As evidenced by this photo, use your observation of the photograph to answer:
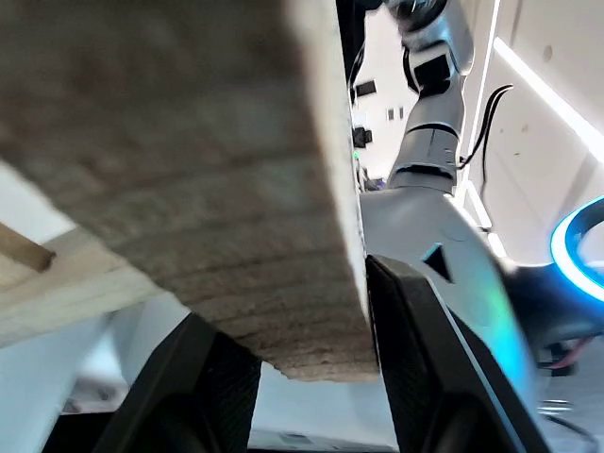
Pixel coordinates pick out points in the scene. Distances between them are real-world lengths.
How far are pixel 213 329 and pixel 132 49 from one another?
0.052 m

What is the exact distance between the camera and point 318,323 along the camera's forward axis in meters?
0.063

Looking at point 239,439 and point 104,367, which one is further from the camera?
point 104,367

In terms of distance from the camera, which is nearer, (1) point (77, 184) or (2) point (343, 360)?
(1) point (77, 184)

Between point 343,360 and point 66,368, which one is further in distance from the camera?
point 66,368

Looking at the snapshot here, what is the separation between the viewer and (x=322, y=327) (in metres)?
0.064

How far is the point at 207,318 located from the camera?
0.200ft

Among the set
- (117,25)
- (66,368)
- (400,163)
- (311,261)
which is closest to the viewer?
(117,25)

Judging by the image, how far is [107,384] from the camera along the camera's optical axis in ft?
0.900

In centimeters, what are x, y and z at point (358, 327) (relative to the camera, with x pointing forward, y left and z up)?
(6.5, -1.1, -1.9)

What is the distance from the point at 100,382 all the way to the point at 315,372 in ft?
0.943

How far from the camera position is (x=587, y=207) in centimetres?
23.1

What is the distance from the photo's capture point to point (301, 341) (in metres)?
0.068

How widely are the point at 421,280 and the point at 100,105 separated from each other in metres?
0.069

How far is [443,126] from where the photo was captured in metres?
0.373

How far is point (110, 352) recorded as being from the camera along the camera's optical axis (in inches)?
10.65

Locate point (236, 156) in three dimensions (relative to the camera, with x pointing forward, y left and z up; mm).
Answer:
(36, 9, 11)

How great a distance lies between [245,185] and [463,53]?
46.1 centimetres

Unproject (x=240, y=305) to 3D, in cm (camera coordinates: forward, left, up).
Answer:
(5.8, 1.4, -1.2)

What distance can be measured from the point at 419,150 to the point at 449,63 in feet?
0.407

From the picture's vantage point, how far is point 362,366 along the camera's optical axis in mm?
81

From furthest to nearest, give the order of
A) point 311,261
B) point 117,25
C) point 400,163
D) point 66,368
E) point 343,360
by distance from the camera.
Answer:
point 400,163 > point 66,368 > point 343,360 > point 311,261 > point 117,25
